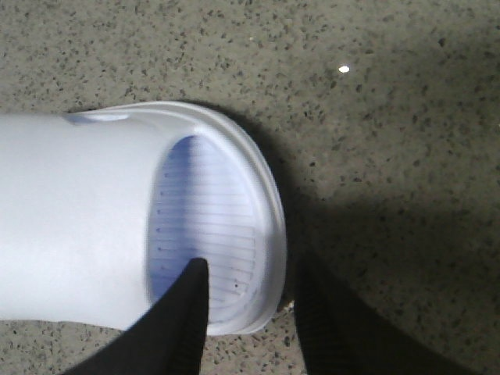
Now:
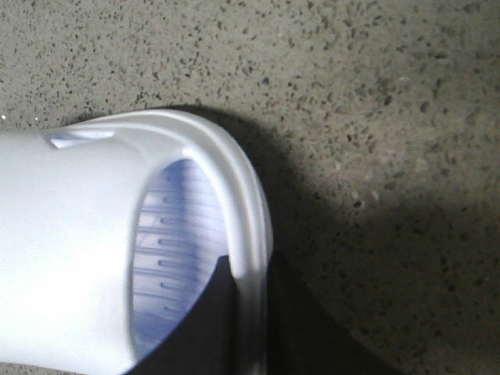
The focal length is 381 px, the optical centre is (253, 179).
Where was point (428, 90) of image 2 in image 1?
[361, 76]
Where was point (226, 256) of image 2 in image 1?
moved
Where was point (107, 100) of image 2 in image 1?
[97, 94]
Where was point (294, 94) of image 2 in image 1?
[263, 82]
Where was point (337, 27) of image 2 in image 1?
[295, 33]
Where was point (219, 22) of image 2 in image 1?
[202, 29]
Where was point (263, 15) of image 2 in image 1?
[238, 24]
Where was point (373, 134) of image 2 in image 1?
[323, 110]
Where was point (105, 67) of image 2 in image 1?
[97, 67]
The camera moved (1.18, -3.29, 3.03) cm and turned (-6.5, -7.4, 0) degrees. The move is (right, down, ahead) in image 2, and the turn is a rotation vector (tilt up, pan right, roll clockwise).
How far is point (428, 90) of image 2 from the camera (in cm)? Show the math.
Same point in image 1: (361, 76)
Lens distortion: small
With the camera's turn undone = (361, 76) rotated by (6.5, 7.4, 0) degrees = (422, 22)
Parallax in y = 22 - 90 = -68 px
Pixels from centre = 22 - 179 = -157 px
Depth = (focal length × move down - pixels from centre × move ahead) / parallax = (381 × (-3.29) - (-157) × 3.03) / (-68) = (-1253.49 - (-475.71)) / (-68) = -777.78 / (-68) = 11.4 cm
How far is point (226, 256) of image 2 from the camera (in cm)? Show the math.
Same point in image 1: it moved, so can't triangulate
Depth ≈ 11.1 cm
